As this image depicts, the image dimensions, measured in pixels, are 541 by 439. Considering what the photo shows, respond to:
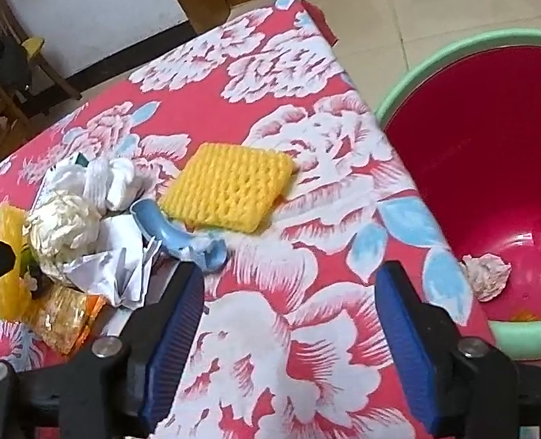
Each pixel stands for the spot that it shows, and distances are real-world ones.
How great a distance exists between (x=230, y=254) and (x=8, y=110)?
51.02 inches

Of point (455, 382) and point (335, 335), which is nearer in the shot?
point (455, 382)

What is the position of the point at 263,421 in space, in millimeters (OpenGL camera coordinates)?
(-4, -91, -166)

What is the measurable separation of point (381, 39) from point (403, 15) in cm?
15.6

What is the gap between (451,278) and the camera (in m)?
0.164

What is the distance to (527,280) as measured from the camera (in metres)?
0.384

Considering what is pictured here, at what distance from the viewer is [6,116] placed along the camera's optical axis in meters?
1.141

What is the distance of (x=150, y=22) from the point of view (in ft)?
5.684

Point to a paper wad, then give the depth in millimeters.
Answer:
[487, 272], 388 millimeters

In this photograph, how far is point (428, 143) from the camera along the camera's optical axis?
325 mm

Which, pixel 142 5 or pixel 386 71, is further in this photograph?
pixel 142 5

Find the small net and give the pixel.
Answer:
[230, 185]

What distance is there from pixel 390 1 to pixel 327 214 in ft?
4.741

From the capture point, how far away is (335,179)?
0.742 ft

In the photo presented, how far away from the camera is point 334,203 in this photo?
21.7cm

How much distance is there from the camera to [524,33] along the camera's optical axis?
24.3 cm

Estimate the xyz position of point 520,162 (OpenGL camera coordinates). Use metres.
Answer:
(0.244, 0.050, -0.338)

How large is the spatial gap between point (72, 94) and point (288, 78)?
7.089 feet

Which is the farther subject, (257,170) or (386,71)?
(386,71)
